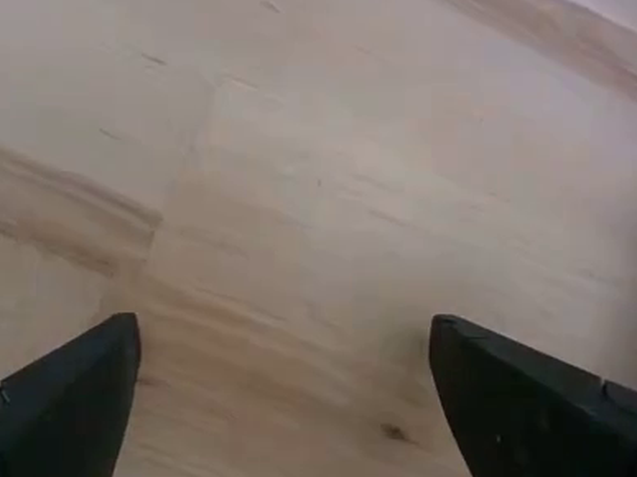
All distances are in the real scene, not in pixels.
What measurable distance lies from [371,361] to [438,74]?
6.0 centimetres

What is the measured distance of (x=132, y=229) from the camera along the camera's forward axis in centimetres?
10.3

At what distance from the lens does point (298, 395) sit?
0.111 metres

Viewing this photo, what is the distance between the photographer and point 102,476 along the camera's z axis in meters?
0.082

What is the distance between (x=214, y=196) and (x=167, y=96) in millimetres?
22

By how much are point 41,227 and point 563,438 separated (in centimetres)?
9.6

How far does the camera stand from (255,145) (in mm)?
107

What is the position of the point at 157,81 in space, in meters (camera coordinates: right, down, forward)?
(-0.032, -0.031, 0.103)

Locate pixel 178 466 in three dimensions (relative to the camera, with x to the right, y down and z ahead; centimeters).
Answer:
(-2.9, 4.7, 10.6)

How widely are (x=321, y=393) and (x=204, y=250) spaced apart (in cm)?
3.8

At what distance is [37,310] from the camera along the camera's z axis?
0.327ft

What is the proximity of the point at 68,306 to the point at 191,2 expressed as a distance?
65 millimetres

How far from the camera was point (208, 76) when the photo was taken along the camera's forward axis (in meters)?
0.105

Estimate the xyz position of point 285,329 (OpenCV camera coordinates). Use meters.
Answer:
(-0.007, 0.019, 0.110)

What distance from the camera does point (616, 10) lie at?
121 mm

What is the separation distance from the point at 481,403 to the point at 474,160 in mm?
49

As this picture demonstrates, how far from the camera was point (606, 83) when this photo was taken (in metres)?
0.122

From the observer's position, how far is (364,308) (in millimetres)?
113
